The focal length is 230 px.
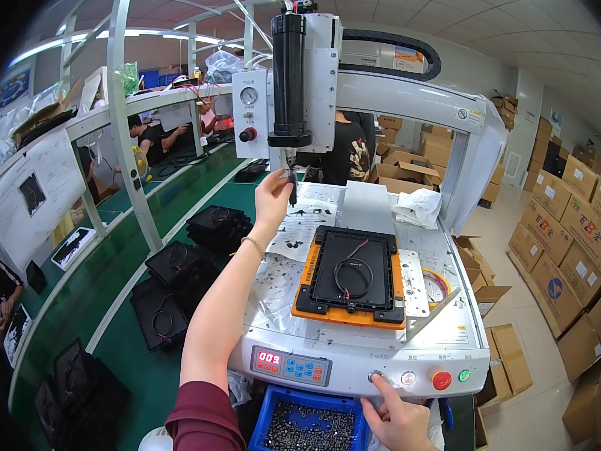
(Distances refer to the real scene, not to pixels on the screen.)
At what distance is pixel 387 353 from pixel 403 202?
0.446m

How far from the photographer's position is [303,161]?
1292mm

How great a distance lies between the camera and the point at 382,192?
62.0 cm

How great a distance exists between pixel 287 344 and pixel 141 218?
2.179ft

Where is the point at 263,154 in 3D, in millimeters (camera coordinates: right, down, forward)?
(-98, -184, 576)

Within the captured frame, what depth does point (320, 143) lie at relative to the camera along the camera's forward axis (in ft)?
1.449

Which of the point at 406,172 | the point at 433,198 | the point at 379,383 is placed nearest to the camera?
the point at 379,383

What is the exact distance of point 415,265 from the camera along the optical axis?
357 mm

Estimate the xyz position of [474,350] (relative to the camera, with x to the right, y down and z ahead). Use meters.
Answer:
(0.270, 0.194, 0.244)

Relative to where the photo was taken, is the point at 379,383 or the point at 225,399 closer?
the point at 225,399

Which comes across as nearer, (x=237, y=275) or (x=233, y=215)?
(x=237, y=275)

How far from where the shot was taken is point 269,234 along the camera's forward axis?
380mm

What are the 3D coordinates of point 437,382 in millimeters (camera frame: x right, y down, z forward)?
(187, 216, 222)

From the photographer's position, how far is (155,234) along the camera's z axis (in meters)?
0.703

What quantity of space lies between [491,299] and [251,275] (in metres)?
1.114

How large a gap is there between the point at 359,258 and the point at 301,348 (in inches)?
6.40

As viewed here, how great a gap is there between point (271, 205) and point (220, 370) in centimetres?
27.0

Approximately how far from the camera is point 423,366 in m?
0.250

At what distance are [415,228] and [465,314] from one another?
10.34 inches

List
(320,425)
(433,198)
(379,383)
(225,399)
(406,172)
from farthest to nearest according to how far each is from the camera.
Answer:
(406,172), (433,198), (320,425), (379,383), (225,399)

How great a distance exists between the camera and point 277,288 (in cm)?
37.9

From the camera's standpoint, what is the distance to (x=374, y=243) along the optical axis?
38.2 cm
